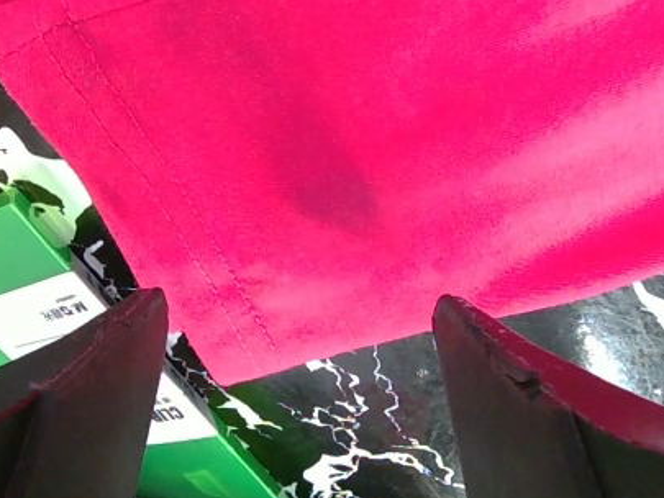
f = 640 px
### Relative to the camera, is point (x=625, y=51) nearer than point (x=146, y=215)? Return a boolean.
true

### distance camera point (x=502, y=280)
about 16.1 centimetres

### quick check: point (x=154, y=18) or point (x=182, y=179) closer to cam?
point (x=154, y=18)

### Which is closer to the camera if you compare point (x=415, y=77) and point (x=205, y=225)?
point (x=415, y=77)

